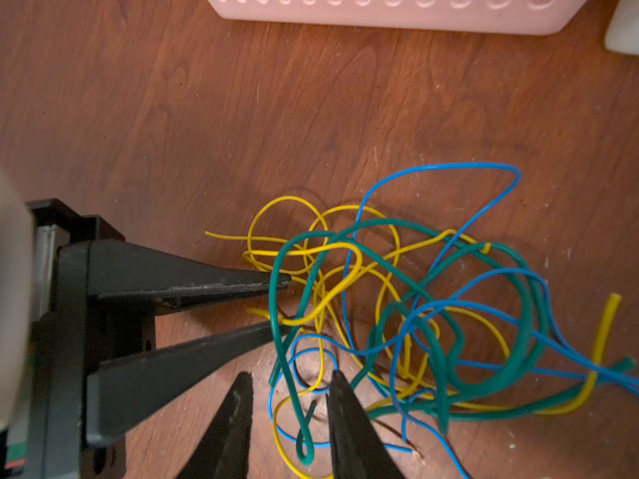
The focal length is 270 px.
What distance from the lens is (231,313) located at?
0.537ft

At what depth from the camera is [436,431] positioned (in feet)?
0.45

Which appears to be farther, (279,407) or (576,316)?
(279,407)

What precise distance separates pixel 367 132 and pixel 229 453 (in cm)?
14.3

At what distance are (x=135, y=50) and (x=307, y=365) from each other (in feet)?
0.82

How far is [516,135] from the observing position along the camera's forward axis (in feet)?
0.44

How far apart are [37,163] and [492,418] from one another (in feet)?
1.21

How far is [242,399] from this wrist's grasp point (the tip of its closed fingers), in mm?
24

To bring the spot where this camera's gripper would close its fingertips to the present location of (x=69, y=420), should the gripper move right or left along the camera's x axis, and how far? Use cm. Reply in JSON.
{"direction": "left", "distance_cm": 7.6}

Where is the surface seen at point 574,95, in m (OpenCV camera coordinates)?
(0.113, -0.060, 0.132)

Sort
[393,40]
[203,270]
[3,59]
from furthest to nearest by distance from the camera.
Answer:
[3,59] → [393,40] → [203,270]

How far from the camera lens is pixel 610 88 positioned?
12.9 centimetres

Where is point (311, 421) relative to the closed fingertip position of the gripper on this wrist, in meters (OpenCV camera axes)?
(0.005, 0.043, 0.053)

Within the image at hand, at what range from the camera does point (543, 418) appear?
128 millimetres

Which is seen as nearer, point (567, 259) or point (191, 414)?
point (567, 259)

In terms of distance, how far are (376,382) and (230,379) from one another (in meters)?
0.09

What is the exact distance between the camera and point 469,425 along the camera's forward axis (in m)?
0.13

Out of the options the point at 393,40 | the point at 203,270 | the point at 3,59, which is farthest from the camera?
the point at 3,59

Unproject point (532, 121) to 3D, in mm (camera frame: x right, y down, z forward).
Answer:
(98, -51, 134)

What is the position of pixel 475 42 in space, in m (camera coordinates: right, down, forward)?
(0.077, -0.092, 0.141)

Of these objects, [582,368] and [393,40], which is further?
[393,40]

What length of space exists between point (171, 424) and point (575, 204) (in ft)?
0.81

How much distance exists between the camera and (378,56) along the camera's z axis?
0.15 m

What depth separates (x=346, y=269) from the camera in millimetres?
146

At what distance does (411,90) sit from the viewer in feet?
0.48

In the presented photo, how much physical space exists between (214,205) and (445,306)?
14.2 centimetres

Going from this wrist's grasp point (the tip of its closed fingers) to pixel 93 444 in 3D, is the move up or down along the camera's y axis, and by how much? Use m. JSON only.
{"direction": "down", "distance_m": 0.019}
